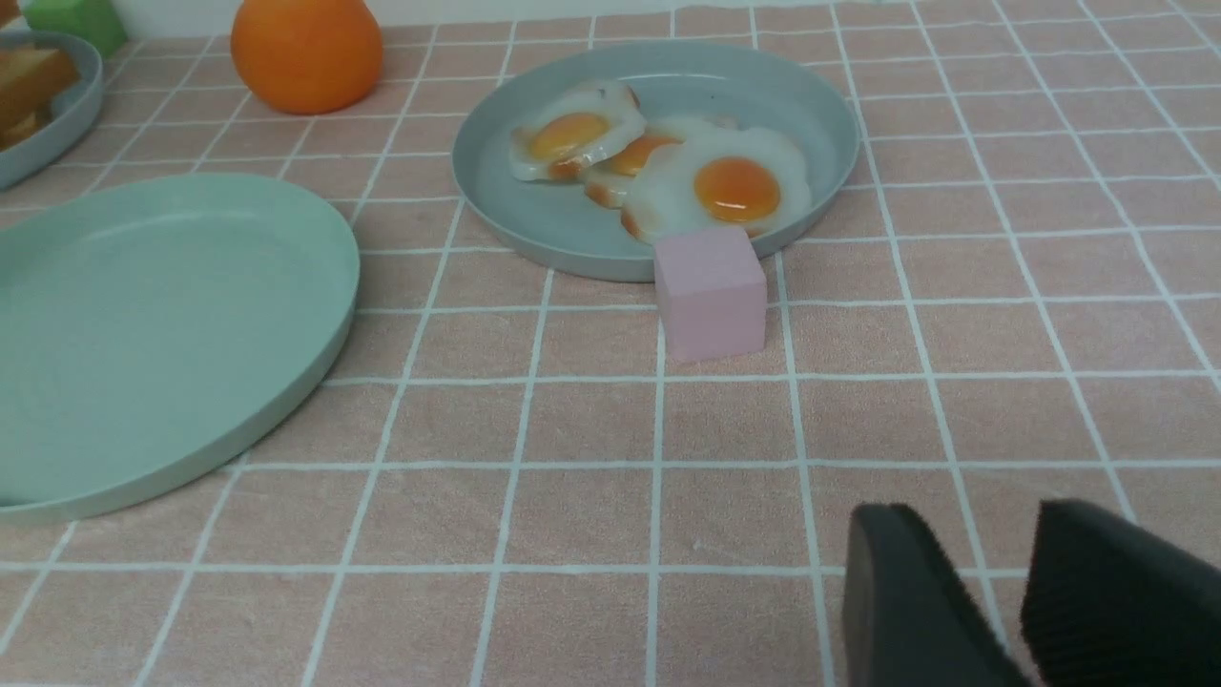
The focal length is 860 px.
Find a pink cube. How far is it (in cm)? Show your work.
Pixel: (710, 278)
Endpoints: (702, 230), (721, 356)
Size in the image = √((721 - 702)² + (356 - 230)²) = 127 px
Actual size ≈ 4.7 cm
Distance = focal length × actual size / size in the image = 860 × 4.7 / 127 = 31.8 cm
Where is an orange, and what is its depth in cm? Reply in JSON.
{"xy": [307, 41], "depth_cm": 43.3}
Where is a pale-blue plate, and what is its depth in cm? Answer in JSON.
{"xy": [179, 278], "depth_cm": 37.6}
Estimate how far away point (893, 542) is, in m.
0.10
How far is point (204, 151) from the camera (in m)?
0.46
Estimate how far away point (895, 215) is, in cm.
37.5
